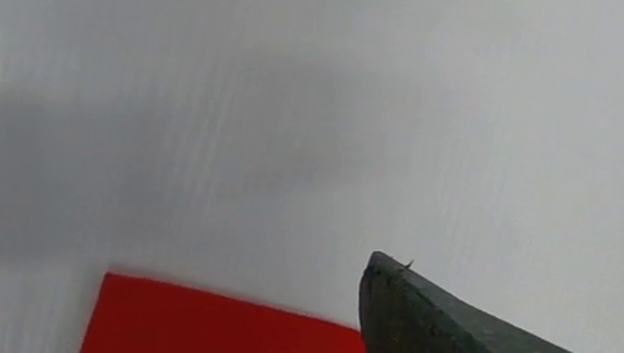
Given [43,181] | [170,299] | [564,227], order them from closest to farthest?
[43,181]
[170,299]
[564,227]

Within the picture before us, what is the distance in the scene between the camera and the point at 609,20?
0.830ft

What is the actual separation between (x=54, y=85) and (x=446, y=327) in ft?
0.402

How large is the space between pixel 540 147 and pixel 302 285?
9.9 cm

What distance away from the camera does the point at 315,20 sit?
203mm

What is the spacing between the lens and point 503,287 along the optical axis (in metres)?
0.253

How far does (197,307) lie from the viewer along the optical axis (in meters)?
0.201

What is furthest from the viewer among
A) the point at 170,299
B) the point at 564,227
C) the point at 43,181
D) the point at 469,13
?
the point at 564,227

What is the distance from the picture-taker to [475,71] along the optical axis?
0.231m

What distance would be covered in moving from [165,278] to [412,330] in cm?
9.9

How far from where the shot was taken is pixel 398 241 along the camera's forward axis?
0.229m

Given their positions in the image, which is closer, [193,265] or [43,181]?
[43,181]

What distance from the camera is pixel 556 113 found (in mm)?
250

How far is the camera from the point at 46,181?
6.90 inches

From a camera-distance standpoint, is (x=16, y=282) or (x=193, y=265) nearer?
(x=16, y=282)

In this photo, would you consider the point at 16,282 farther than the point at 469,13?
No

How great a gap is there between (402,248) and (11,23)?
0.466 feet

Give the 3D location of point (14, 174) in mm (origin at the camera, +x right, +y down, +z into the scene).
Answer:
(-81, 0, 171)

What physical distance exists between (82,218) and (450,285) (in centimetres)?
13.0

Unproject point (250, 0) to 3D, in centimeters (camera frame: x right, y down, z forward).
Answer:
(-1.9, -5.1, 19.3)

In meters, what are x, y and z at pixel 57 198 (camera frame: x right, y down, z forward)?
(-0.071, 0.006, 0.177)

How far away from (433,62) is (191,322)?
0.113 metres

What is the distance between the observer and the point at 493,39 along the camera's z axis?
0.232m
